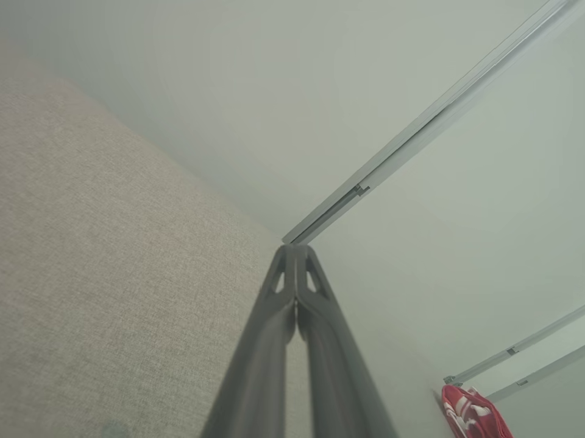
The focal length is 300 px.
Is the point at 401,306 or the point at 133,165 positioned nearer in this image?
the point at 133,165

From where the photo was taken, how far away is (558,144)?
27.64 inches

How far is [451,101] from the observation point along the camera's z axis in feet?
2.095

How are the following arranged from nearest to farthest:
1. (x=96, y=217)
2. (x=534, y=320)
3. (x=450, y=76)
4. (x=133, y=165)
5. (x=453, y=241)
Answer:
(x=96, y=217), (x=133, y=165), (x=450, y=76), (x=453, y=241), (x=534, y=320)

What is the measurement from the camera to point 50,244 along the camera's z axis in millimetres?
185

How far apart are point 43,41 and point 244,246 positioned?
0.531 m

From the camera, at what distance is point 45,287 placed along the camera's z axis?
167 millimetres

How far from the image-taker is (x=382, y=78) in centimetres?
59.6

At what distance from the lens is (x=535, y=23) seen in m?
0.553

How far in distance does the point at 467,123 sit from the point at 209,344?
709 millimetres

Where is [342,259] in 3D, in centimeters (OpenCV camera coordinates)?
(13.9, 11.5, 84.7)

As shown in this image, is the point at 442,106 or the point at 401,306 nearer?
the point at 442,106

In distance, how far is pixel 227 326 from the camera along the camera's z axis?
247 mm

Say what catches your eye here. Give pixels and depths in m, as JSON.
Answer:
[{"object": "garment", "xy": [473, 416], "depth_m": 0.457}]

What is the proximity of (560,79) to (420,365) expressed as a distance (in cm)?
68.4

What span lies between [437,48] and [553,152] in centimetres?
42.1

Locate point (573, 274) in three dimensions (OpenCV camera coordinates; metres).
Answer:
(0.908, 0.182, 0.932)

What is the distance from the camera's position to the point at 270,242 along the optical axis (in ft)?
1.409
